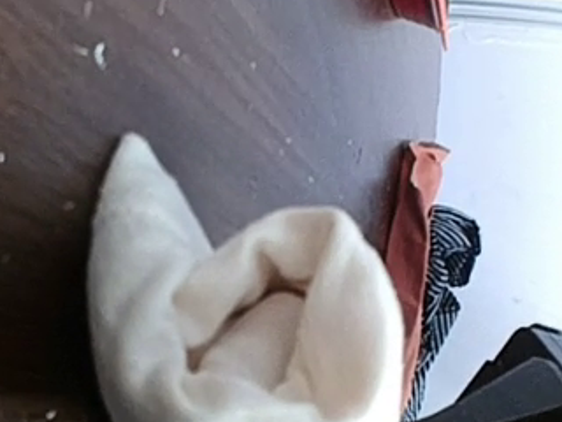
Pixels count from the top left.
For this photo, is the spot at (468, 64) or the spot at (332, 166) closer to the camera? The closer one is the spot at (332, 166).
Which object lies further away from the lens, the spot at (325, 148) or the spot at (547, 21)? The spot at (547, 21), by depth.
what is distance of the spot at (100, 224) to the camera Its depth is about 88 mm.
